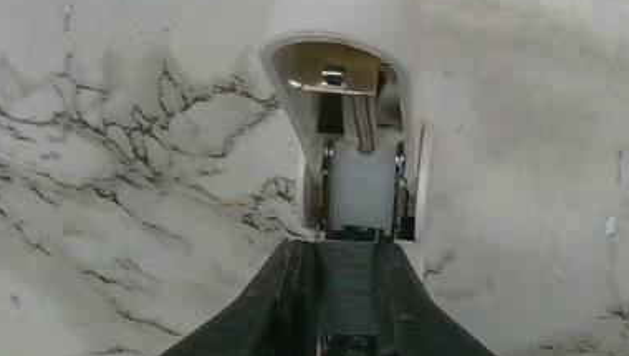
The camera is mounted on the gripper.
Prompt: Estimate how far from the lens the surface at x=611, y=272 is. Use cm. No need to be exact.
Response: 16 cm

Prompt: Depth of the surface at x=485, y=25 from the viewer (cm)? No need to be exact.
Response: 16 cm

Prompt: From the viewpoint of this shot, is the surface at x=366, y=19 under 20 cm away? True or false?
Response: true

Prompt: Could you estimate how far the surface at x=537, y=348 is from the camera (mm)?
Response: 171 mm

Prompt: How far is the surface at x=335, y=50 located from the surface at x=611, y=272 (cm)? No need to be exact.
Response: 10 cm

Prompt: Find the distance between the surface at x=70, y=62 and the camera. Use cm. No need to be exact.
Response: 18 cm

